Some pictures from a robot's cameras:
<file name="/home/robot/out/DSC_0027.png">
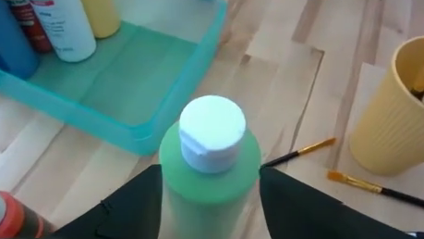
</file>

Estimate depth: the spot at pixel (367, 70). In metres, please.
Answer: 0.363 m
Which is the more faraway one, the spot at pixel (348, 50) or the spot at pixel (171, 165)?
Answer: The spot at pixel (348, 50)
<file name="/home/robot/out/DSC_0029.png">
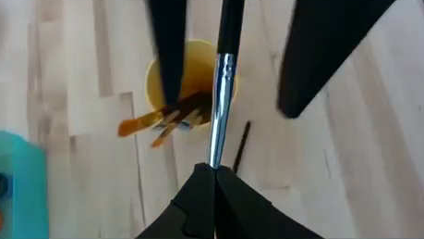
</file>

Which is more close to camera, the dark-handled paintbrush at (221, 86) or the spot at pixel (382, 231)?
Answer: The dark-handled paintbrush at (221, 86)
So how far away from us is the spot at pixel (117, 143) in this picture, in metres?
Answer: 0.358 m
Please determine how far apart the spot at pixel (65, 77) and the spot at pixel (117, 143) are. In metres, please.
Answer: 0.120 m
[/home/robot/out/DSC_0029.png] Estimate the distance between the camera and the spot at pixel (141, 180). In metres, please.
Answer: 0.346 m
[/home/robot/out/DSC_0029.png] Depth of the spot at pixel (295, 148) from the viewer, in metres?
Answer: 0.345 m
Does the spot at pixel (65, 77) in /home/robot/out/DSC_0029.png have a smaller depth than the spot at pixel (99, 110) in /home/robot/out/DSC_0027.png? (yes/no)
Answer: No
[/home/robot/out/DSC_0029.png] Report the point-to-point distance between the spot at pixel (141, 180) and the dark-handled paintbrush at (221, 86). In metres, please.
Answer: 0.266 m
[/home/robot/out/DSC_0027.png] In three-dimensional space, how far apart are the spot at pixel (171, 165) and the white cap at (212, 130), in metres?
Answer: 0.030 m
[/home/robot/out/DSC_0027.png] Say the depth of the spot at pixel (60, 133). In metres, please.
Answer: 0.296 m
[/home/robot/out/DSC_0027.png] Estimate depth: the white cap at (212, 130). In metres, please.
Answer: 0.116 m
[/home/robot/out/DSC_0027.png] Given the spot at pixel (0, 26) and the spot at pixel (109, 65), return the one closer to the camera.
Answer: The spot at pixel (0, 26)
